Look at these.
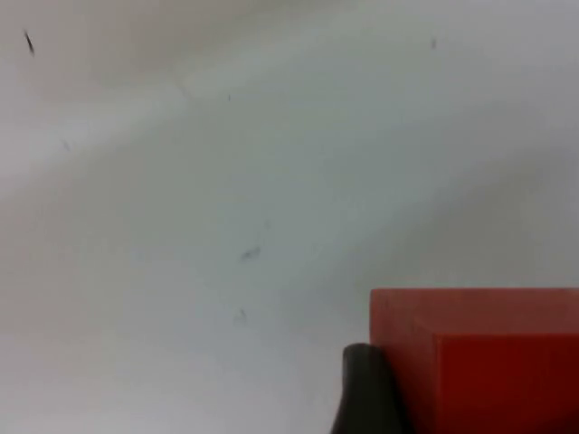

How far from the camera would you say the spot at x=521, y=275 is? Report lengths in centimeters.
34.2
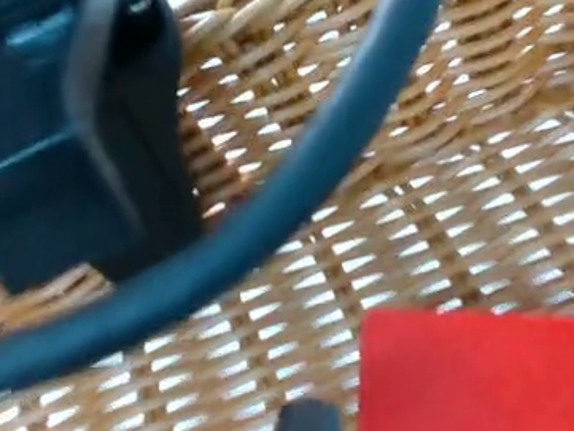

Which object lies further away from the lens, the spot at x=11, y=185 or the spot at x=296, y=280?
spot at x=296, y=280
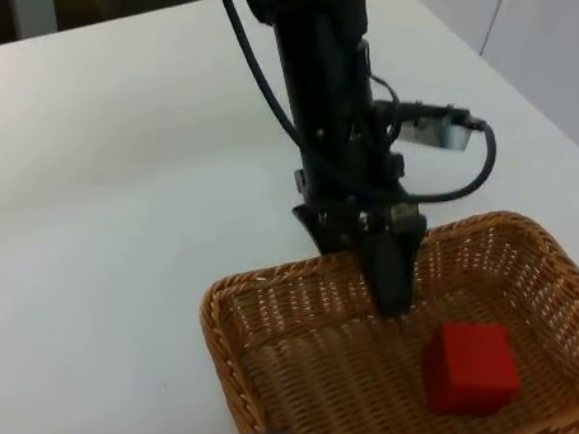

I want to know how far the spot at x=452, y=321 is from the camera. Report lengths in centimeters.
63.6
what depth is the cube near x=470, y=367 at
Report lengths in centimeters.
53.9
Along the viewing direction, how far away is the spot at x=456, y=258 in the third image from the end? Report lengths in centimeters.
34.1
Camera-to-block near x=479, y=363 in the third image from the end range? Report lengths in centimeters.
8.1
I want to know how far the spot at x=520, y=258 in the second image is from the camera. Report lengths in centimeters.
24.1
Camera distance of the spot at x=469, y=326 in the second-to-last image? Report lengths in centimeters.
17.4
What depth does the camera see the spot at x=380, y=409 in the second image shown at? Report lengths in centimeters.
17.1
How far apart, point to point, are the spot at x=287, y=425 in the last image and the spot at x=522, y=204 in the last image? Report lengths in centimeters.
34.3
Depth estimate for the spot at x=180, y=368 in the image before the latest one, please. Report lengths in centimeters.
24.8
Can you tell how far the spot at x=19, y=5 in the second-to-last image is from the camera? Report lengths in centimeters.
13.7
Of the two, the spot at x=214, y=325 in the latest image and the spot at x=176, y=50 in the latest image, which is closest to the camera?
spot at x=214, y=325 in the latest image
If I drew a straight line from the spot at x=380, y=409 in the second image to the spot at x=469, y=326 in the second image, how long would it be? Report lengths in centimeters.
2.2
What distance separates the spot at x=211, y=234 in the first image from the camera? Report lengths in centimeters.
33.4
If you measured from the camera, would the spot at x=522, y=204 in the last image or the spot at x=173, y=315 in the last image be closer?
spot at x=173, y=315 in the last image
